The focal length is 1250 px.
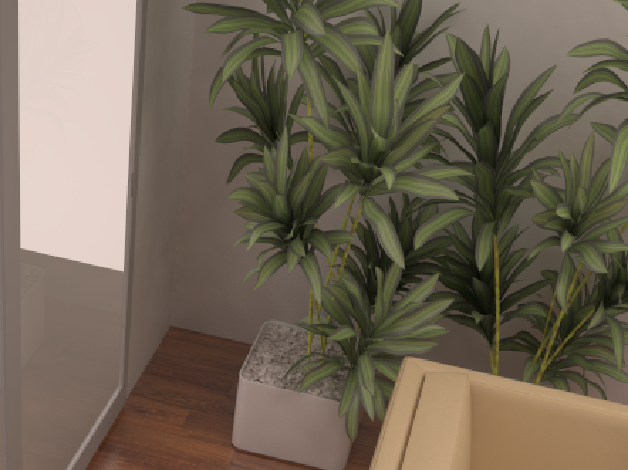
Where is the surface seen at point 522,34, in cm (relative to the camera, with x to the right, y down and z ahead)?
(69, -65, 433)

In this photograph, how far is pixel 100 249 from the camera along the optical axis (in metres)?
3.92

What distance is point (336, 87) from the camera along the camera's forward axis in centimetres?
431

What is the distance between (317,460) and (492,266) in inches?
35.9

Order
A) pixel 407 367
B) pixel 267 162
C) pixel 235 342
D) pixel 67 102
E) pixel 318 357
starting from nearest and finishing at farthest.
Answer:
pixel 67 102
pixel 407 367
pixel 267 162
pixel 318 357
pixel 235 342

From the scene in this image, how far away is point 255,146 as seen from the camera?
13.3ft

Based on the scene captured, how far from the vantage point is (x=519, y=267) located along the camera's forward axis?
4376mm

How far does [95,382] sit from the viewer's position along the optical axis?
417cm

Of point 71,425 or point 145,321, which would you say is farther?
point 145,321

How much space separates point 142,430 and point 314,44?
1.54 metres

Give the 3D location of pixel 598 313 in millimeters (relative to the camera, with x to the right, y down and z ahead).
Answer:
(878, 244, 3915)

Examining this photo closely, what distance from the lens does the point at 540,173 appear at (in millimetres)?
4197

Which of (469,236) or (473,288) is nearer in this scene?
(473,288)

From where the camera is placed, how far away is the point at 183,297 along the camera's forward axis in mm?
5057

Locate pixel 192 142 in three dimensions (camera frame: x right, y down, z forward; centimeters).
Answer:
(-45, -34, 475)

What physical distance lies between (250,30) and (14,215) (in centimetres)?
115

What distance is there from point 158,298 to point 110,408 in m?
0.59

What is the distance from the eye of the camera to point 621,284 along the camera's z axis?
3.92 m

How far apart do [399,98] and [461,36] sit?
2.37 ft

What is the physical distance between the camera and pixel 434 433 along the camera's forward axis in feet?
10.8

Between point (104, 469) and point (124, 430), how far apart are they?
236 mm

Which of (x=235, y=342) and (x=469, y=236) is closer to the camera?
(x=469, y=236)

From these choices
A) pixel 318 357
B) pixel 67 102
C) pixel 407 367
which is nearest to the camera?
pixel 67 102
